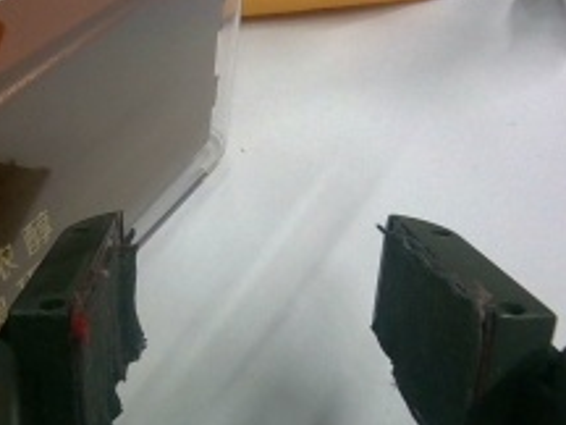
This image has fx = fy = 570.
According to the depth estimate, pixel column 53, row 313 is 6 cm from the camera.
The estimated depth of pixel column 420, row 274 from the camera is 9 cm.
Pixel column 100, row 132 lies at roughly 10 cm from the camera.
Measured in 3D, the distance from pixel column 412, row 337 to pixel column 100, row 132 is 7 cm.
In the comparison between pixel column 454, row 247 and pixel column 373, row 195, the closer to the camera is pixel column 454, row 247.
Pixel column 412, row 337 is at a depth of 9 cm.
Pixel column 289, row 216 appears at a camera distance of 15 cm.
